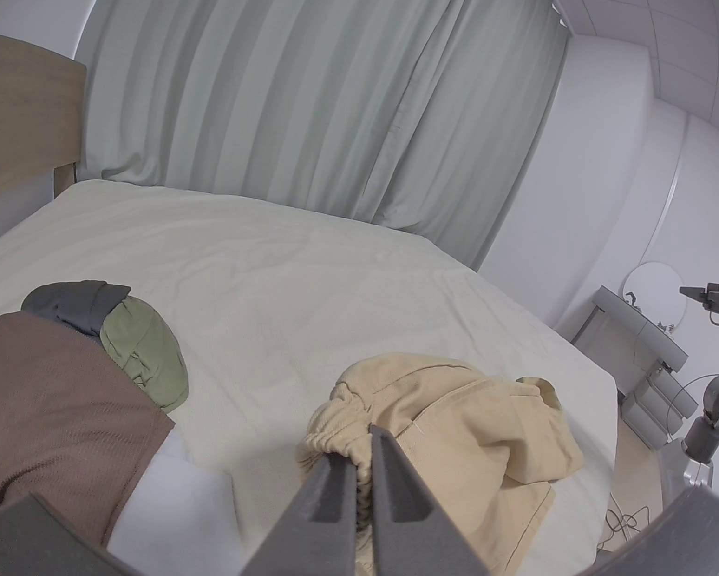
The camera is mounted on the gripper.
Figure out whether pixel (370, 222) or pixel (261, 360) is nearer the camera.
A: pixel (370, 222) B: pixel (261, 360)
B

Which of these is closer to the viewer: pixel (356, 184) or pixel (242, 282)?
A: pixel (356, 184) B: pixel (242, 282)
B

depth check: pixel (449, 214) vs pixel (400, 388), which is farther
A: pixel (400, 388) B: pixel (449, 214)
B

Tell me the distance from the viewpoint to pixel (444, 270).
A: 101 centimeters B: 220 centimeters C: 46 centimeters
A

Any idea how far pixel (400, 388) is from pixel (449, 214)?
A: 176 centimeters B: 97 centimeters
A

